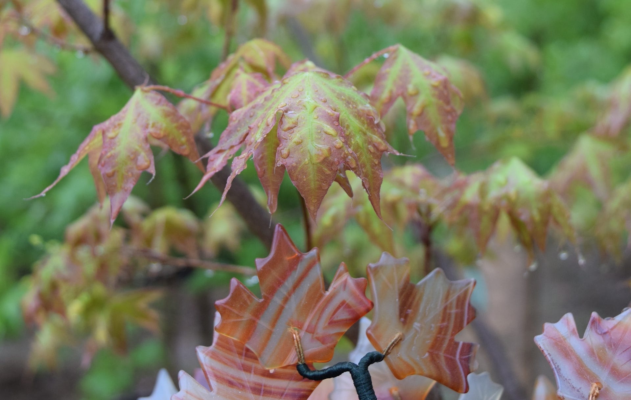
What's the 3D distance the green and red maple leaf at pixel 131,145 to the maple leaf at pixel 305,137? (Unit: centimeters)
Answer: 6.4 centimetres
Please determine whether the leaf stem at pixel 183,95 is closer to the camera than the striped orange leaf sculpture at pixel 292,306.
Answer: no
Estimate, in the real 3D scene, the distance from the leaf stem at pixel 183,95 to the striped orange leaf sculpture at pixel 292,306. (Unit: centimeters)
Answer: 8.5 centimetres
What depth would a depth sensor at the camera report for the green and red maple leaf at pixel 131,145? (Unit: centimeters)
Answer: 22.1 centimetres
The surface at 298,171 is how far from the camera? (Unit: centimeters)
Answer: 18.6 centimetres
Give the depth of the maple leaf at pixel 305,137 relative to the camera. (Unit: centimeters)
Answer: 19.0 centimetres
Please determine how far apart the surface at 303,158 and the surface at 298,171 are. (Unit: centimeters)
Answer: 0.4 centimetres
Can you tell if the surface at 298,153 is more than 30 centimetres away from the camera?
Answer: no
